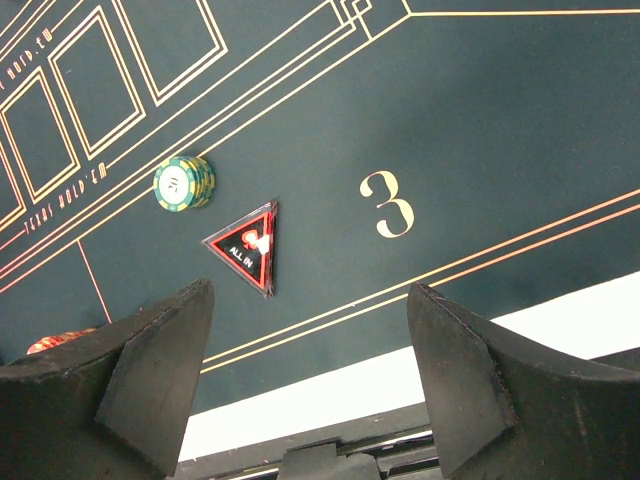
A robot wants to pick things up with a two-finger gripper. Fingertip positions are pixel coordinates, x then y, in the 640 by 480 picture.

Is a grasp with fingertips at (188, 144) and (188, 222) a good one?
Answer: Yes

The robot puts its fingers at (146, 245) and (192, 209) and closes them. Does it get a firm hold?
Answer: No

